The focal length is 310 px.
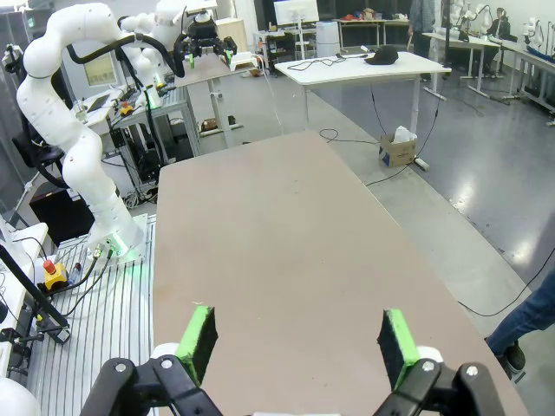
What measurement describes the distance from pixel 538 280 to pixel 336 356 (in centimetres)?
185.1

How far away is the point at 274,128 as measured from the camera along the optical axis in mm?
3354

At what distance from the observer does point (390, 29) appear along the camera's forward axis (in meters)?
5.399

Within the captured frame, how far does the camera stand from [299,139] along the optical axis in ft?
3.699

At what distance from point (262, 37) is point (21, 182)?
14.519 ft

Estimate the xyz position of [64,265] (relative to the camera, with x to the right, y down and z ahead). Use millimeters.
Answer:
(-791, 175, 949)

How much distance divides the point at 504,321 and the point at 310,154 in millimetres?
1122

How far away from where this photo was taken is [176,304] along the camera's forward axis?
24.91 inches

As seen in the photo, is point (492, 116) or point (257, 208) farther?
point (492, 116)

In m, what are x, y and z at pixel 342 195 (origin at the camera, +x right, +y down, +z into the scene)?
(0.176, -0.064, 0.844)

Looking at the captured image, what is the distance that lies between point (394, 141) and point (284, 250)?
2126mm

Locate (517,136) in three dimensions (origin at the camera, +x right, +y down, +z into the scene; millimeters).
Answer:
(2823, -970, 2808)

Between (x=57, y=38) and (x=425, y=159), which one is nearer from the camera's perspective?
(x=57, y=38)

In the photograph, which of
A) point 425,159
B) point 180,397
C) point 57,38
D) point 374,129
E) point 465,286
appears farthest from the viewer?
point 374,129

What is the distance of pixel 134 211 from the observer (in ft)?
7.968

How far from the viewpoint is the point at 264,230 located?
77.6cm

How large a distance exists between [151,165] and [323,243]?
2331 mm

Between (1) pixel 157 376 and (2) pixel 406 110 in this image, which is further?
(2) pixel 406 110

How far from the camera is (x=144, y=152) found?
2572 mm

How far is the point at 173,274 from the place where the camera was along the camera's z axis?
2.298 feet

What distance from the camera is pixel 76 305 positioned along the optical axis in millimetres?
817

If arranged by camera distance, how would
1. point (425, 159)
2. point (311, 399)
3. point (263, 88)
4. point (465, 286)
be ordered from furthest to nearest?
point (263, 88)
point (425, 159)
point (465, 286)
point (311, 399)

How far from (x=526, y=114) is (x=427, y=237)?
332.8cm
